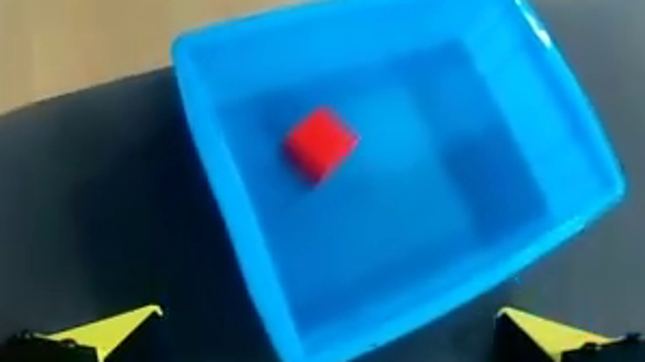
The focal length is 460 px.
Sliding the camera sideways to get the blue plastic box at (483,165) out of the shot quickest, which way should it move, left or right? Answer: left
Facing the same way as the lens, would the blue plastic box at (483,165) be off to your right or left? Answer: right
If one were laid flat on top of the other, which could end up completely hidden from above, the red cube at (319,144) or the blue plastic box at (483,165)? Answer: the red cube
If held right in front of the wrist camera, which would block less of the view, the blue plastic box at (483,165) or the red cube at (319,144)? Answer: the red cube
